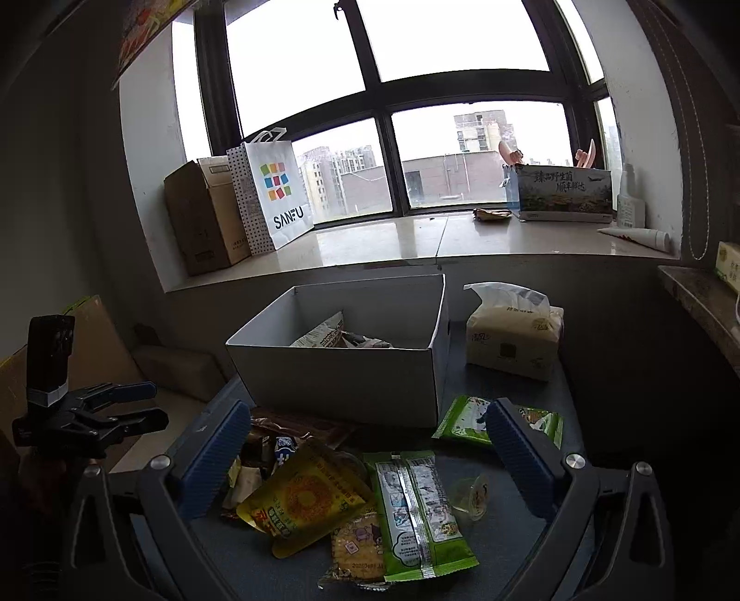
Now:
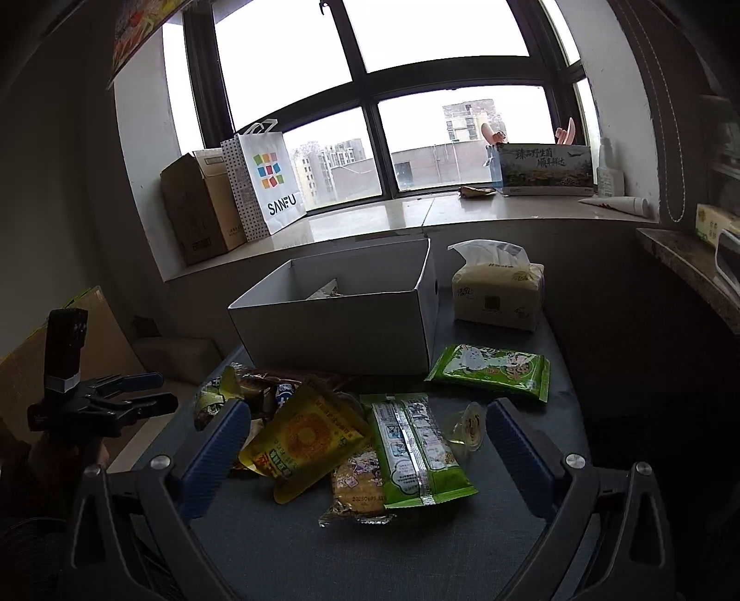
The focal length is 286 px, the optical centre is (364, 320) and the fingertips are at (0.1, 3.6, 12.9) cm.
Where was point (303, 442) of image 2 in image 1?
[303, 504]
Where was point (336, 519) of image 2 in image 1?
[335, 583]
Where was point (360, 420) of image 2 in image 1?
[362, 484]
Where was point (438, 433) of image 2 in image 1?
[443, 501]
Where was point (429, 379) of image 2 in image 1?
[437, 437]
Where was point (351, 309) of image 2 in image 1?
[359, 361]
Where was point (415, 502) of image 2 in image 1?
[415, 575]
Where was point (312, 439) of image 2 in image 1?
[312, 502]
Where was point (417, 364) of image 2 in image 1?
[425, 418]
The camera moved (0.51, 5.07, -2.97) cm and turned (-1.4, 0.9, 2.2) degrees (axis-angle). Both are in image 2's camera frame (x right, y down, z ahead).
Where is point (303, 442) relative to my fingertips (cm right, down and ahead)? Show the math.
In image 1: (303, 504)
Lens distortion: too large to triangulate
Depth by eye ≈ 25.6 cm
Right of the camera ≈ -6.0 cm
Down from the camera ≈ 11.9 cm
From the fingertips = (right, down, depth) - fingertips = (-6.0, 11.9, 25.6) - (0.1, 3.6, 12.9) = (-6.1, 8.3, 12.7) cm
Between the fingers? no
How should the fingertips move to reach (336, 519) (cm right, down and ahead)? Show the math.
In image 1: (335, 583)
Lens distortion: too large to triangulate
Depth by eye ≈ 19.8 cm
Right of the camera ≈ -2.4 cm
Down from the camera ≈ 17.0 cm
From the fingertips = (right, down, depth) - fingertips = (-2.4, 17.0, 19.8) - (0.1, 3.6, 12.9) = (-2.5, 13.4, 6.9) cm
Between the fingers? no
